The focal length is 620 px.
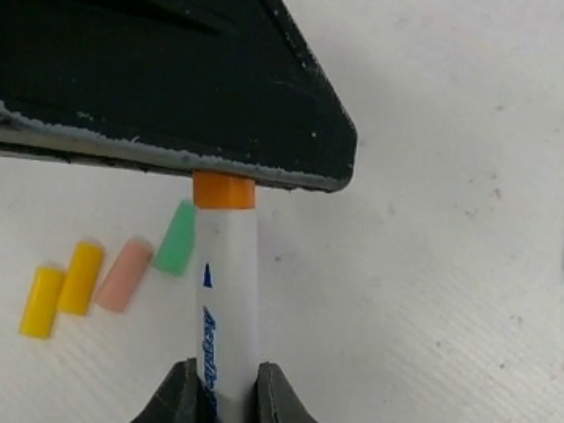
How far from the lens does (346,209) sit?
0.831 ft

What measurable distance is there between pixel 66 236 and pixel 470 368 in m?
0.175

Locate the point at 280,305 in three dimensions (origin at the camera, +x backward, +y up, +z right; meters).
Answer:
(-0.246, -0.038, -0.001)

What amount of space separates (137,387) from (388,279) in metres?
0.111

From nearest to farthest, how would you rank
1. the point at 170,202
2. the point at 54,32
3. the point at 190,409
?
1. the point at 54,32
2. the point at 190,409
3. the point at 170,202

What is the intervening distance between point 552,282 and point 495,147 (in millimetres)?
56

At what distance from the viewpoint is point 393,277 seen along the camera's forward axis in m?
0.244

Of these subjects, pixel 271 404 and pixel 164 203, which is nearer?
pixel 271 404

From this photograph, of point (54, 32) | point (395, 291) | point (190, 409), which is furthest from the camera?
point (395, 291)

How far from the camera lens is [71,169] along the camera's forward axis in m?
0.274

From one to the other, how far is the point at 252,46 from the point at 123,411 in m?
0.184

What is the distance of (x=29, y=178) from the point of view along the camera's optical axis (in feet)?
0.904

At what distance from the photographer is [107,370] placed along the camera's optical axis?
9.77 inches

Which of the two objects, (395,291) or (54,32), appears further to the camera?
(395,291)

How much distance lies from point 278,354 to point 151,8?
0.172 metres

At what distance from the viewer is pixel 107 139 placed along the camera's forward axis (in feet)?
0.291

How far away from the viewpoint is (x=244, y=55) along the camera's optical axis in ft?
0.354

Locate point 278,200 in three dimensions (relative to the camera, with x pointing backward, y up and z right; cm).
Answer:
(-25.8, 0.4, -0.2)

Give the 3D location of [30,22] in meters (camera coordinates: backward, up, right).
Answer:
(-0.084, 0.026, -0.034)

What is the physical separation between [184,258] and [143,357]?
0.146ft

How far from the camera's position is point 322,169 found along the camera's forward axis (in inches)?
4.66

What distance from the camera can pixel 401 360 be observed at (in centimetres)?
23.5

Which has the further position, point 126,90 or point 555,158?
point 555,158
